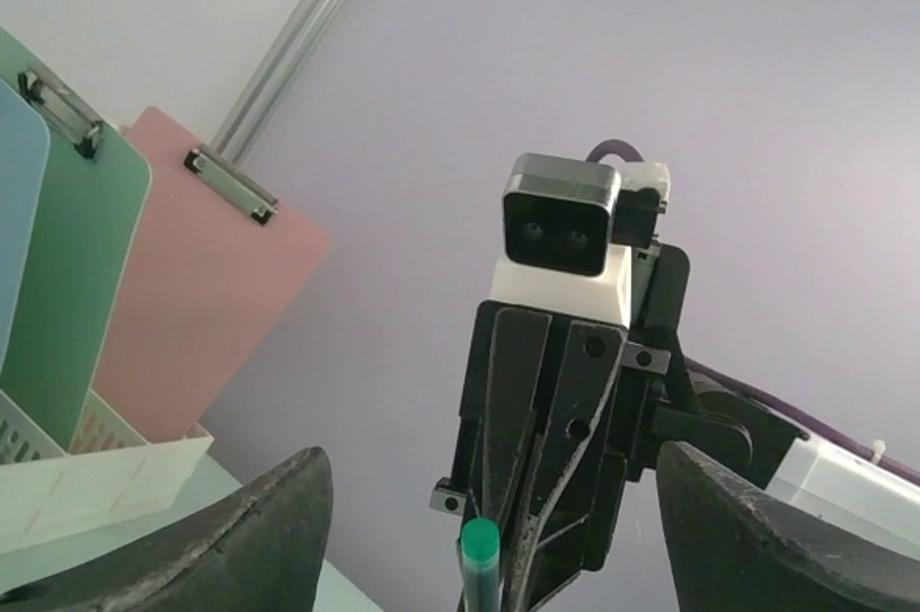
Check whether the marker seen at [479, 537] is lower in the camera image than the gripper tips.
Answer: Yes.
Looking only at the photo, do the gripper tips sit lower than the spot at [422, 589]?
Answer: No.
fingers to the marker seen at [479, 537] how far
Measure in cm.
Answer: Something like 2.8 centimetres.
